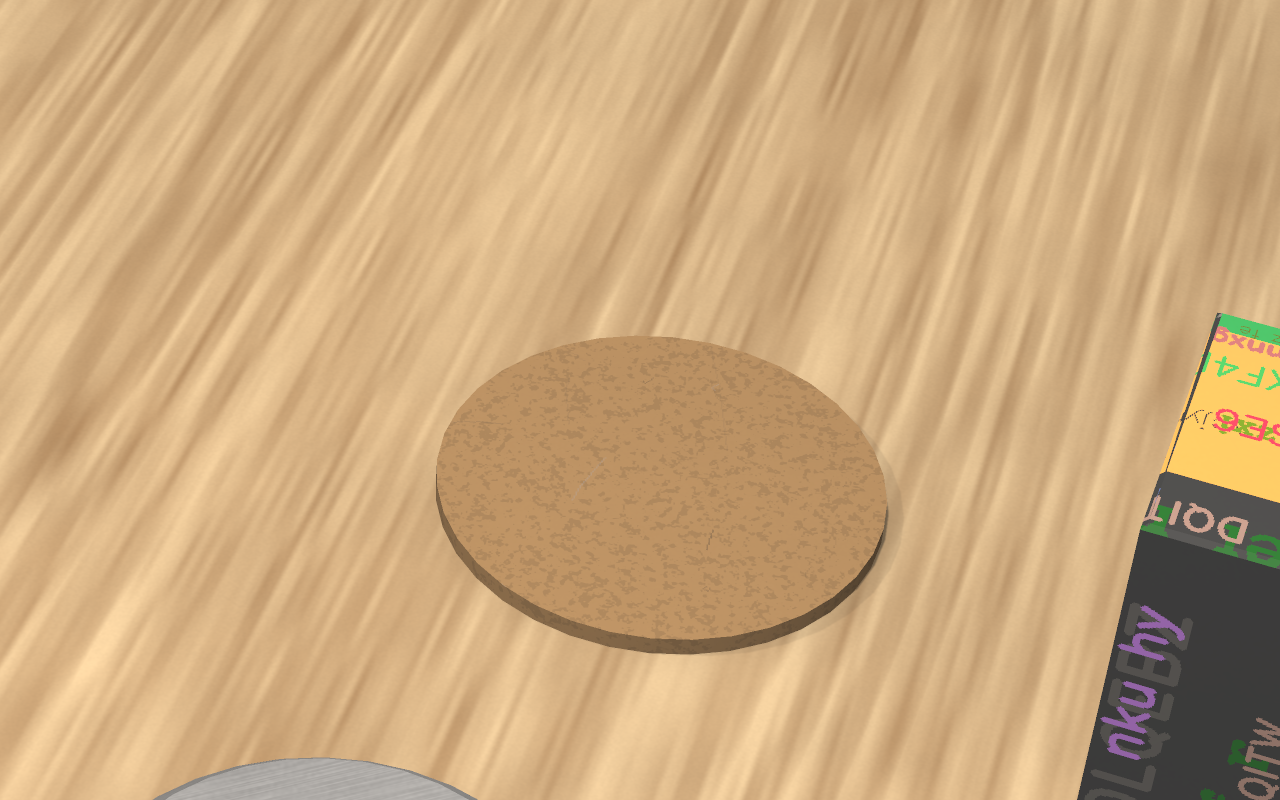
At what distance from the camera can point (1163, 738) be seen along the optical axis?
19.75 inches

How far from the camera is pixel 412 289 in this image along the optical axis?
0.788 metres

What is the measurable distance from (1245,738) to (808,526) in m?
0.245

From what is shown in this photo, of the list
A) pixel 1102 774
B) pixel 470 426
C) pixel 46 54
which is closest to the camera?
pixel 1102 774

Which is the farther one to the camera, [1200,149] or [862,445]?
[1200,149]

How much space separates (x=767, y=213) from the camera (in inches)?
32.23

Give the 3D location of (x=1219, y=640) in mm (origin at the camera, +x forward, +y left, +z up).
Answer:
(488, -77, -32)

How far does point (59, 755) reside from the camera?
67.7 cm

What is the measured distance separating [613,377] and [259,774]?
24.9 cm

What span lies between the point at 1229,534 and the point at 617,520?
26.5 cm

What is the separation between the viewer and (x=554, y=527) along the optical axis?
0.729 metres

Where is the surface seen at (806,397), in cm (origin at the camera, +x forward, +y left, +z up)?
(76.6, -3.5, 0.1)

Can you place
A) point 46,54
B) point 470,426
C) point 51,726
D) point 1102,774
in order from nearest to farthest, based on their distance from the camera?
point 1102,774 → point 51,726 → point 470,426 → point 46,54

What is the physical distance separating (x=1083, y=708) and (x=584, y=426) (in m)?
0.119

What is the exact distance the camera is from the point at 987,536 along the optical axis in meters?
0.744

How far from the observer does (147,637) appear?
2.304 feet

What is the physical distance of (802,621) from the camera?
0.717 m

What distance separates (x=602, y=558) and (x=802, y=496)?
0.046 m

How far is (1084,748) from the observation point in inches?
27.58

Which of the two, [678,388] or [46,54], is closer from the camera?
[678,388]

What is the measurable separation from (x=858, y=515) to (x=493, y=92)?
16.1 centimetres

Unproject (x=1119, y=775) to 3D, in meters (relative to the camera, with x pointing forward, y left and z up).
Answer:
(0.508, -0.066, -0.052)
